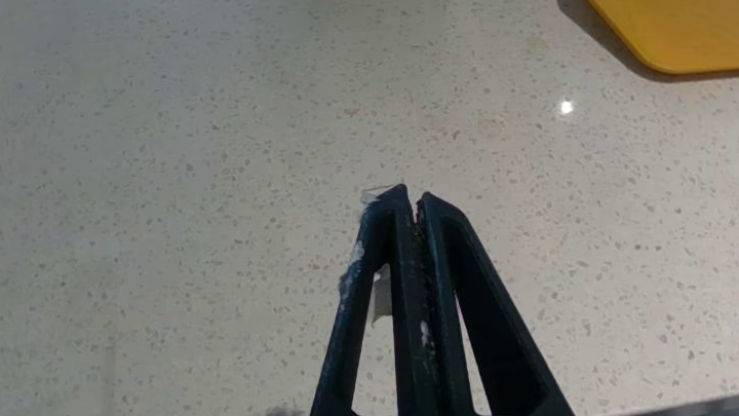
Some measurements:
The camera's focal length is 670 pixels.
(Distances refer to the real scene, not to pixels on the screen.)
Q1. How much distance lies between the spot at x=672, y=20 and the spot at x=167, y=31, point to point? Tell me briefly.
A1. roughly 13.6 in

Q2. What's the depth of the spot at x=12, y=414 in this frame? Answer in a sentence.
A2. It's about 12.8 in away.

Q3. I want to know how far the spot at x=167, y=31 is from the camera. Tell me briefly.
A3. Close to 18.1 in.

